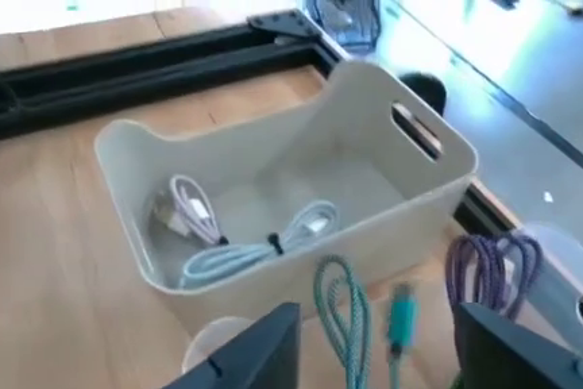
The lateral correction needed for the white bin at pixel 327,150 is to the left.
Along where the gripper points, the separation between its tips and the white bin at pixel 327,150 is 25 centimeters.
